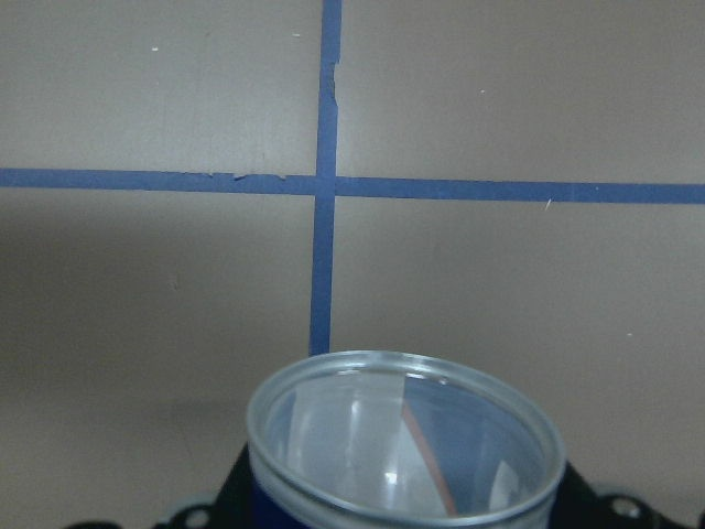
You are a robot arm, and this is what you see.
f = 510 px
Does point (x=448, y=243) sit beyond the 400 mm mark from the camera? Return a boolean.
False
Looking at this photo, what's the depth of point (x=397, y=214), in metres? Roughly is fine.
Estimated at 0.25 m.
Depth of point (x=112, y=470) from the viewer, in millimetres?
That's 245 mm.
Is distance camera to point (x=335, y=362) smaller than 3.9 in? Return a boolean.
False
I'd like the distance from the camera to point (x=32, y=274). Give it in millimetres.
Somewhere near 255 mm.
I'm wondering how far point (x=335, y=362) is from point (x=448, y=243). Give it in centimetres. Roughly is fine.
Estimated: 8 cm.
